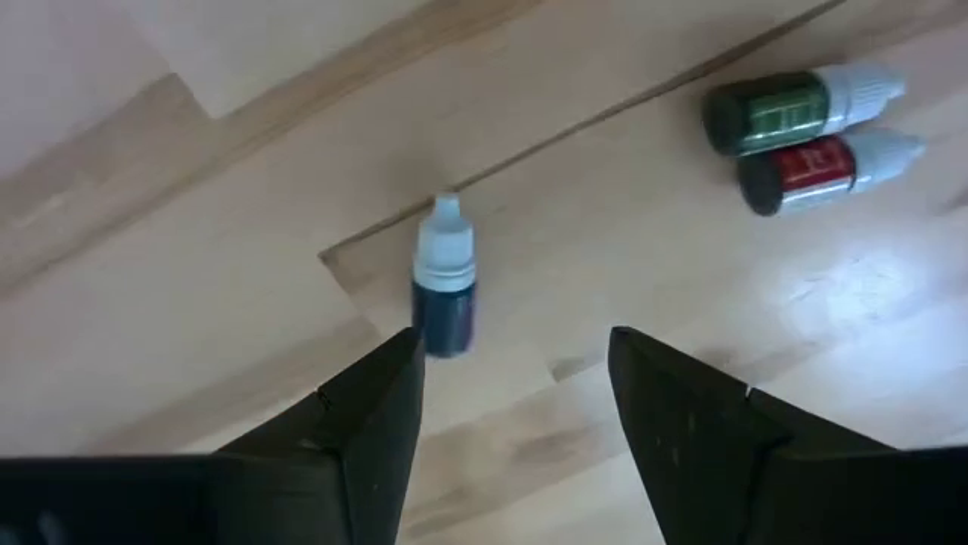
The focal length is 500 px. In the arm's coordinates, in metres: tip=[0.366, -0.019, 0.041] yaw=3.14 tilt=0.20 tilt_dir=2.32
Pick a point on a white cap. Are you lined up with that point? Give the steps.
White cap: at (445, 267)
Spot straight below the gripper: (494, 254)
Gap right in the image ≈ -0.016 m
Gap up in the image ≈ 0.005 m (measured parallel to the ground, though from here the point appears below the landing spot)
Image right, in the arm's axes = (cos(yaw), sin(yaw)) = (cos(3.14), sin(3.14)) = (-1.000, 0.002)
Image up, in the arm's axes = (-sin(yaw), cos(yaw)) = (-0.002, -1.000)
Move = gap right * image right + gap up * image up = -0.016 * (-1.000, 0.002) + 0.005 * (-0.002, -1.000) = (0.016, -0.005) m
Target = tip + move = (0.366, -0.019) + (0.016, -0.005) = (0.382, -0.024) m
Distance to move = sqrt(0.016^2 + (-0.005)^2) = 0.017 m
Lined up (within 0.02 m)? 0.017 < 0.02, so yes
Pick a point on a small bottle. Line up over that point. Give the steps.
Small bottle: at (772, 112)
Spot straight below the gripper: (494, 254)
Gap right in the image ≈ 0.071 m
Gap up in the image ≈ 0.044 m
Image right, in the arm's axes = (cos(yaw), sin(yaw)) = (cos(3.14), sin(3.14)) = (-1.000, 0.002)
Image up, in the arm's axes = (-sin(yaw), cos(yaw)) = (-0.002, -1.000)
Move = gap right * image right + gap up * image up = 0.071 * (-1.000, 0.002) + 0.044 * (-0.002, -1.000) = (-0.071, -0.044) m
Target = tip + move = (0.366, -0.019) + (-0.071, -0.044) = (0.295, -0.063) m
Distance to move = sqrt((-0.071)^2 + (-0.044)^2) = 0.084 m
Lined up to begin with (within 0.02 m)? 0.084 >= 0.02, so no
